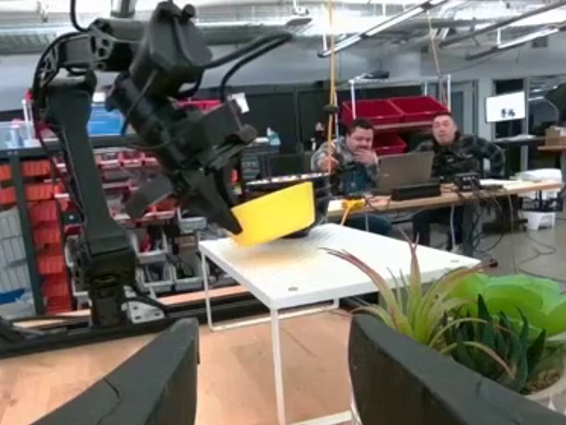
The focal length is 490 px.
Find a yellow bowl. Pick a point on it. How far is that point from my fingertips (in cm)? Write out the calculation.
Where the fingertips would meet: at (270, 335), depth ≈ 10.9 cm
Yellow bowl: at (272, 216), depth ≈ 53.8 cm
Forward = object depth - fingertip depth = 53.8 - 10.9 = 42.9 cm
Right of the fingertips ≈ 4.4 cm
Down from the fingertips ≈ -5.8 cm
Distance = √(forward² + right² + down²) = √(42.9² + 4.4² + (-5.8)²) = 43.5 cm
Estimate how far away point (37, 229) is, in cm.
268.6
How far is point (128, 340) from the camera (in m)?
0.735
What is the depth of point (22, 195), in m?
2.633
